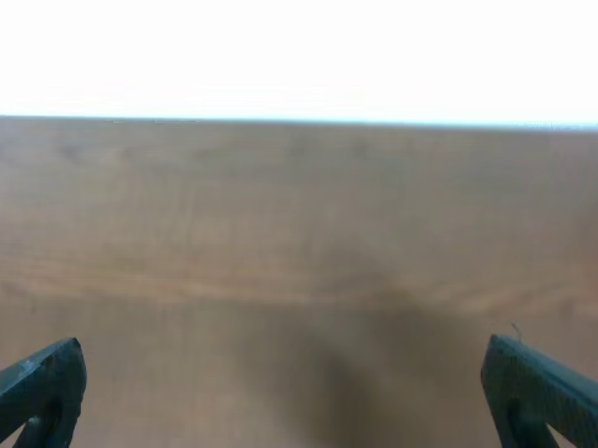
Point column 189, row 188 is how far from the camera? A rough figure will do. 52 centimeters
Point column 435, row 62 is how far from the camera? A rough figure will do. 58 centimeters
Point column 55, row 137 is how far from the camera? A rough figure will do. 59 centimeters
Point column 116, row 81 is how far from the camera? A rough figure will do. 60 centimeters
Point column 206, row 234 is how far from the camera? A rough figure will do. 46 centimeters
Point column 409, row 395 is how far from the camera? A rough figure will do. 34 centimeters
